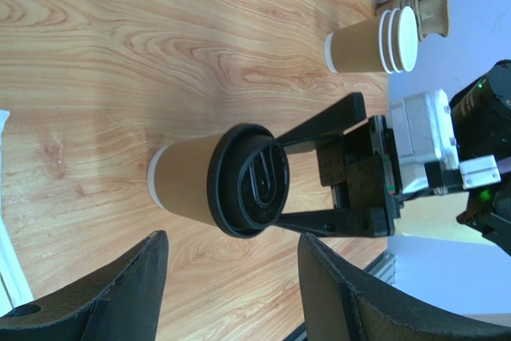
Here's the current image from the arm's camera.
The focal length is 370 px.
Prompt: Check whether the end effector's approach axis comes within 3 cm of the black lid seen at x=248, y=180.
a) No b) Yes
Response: a) No

